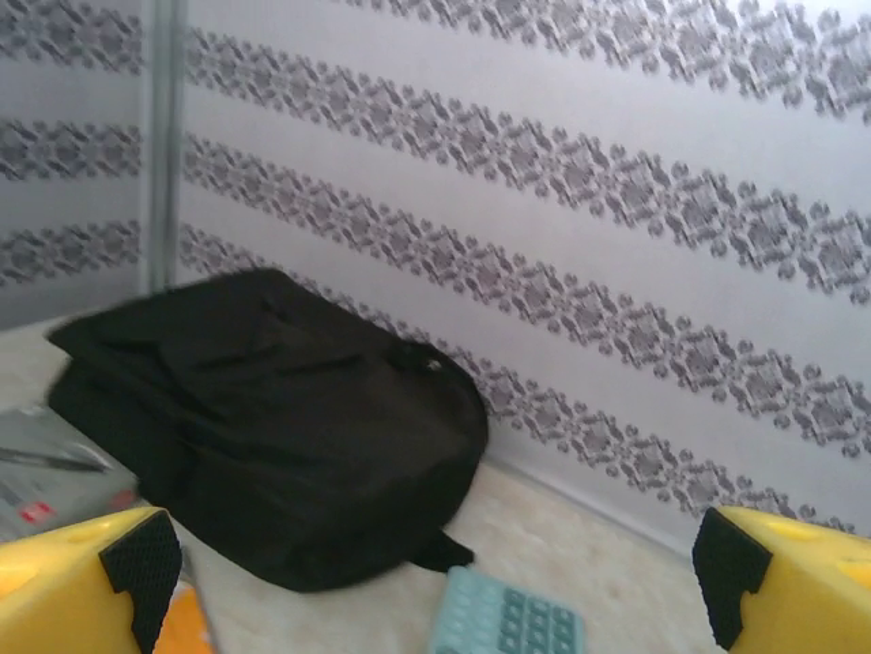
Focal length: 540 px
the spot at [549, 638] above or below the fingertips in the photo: Below
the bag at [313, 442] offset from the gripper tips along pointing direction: 0.28 metres
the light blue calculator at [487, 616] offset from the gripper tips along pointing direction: 0.22 metres
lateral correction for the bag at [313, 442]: Left
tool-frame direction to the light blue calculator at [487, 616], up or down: Down
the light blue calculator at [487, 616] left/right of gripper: Right
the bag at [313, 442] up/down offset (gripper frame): Down by 0.20 metres
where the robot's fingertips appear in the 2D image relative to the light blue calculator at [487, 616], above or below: Above
